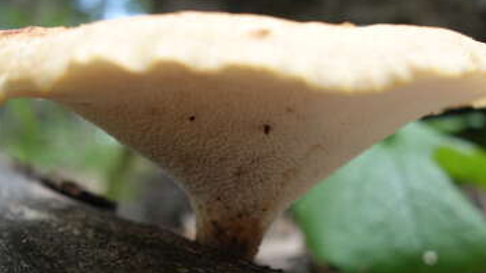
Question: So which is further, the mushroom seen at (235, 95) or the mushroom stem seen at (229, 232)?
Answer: Looks like the mushroom stem.

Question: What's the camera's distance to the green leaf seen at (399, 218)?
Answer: 17.7 cm from the camera.

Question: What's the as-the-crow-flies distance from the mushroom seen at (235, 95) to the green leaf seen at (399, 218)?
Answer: That's roughly 8.1 cm.

